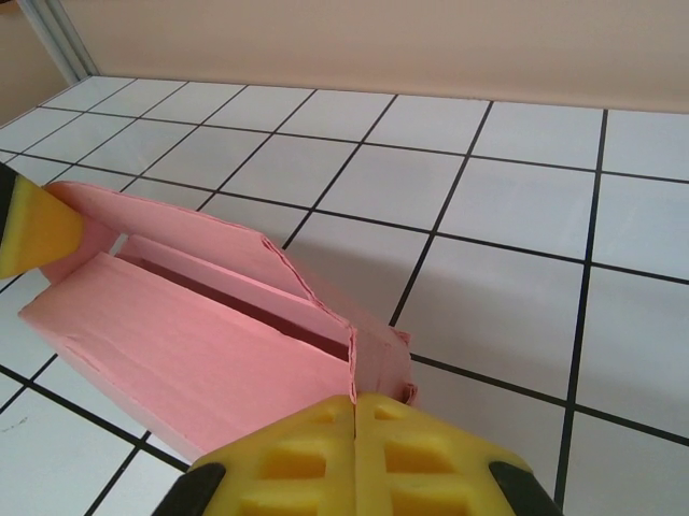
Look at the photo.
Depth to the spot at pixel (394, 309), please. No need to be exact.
26 centimeters
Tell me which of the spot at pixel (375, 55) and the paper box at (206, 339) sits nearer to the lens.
the paper box at (206, 339)
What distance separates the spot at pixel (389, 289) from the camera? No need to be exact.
27 centimeters
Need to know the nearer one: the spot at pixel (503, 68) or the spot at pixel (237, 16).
the spot at pixel (503, 68)
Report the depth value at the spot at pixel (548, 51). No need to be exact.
40 centimeters
